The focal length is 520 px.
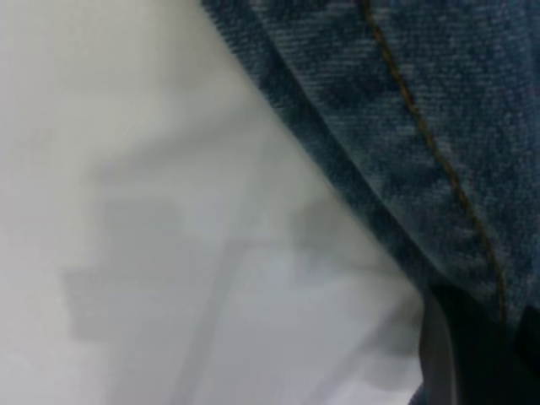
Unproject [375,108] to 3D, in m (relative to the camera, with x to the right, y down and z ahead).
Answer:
(0.023, -0.023, 0.120)

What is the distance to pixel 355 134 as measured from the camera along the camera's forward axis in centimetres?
12.2

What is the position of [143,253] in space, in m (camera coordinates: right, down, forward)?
(-0.034, 0.011, 0.134)

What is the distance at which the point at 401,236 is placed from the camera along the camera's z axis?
0.13m

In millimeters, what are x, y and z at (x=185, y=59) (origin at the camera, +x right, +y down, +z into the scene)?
(-20, -33, 115)

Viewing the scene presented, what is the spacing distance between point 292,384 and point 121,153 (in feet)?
0.28

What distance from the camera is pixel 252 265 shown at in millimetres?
139

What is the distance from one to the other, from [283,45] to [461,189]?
0.05 meters

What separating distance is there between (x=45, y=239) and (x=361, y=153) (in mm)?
81

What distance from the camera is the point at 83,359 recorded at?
0.15m

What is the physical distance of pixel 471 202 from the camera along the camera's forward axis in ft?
0.40

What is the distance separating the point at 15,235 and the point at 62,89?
0.04 m

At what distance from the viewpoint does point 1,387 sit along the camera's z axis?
0.15 meters

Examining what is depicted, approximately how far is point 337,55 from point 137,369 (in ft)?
0.34

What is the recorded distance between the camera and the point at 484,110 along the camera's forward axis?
0.383 feet

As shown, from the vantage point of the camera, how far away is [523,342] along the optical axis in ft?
0.34

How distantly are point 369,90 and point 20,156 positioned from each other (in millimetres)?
82

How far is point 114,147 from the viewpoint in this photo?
12.2 cm
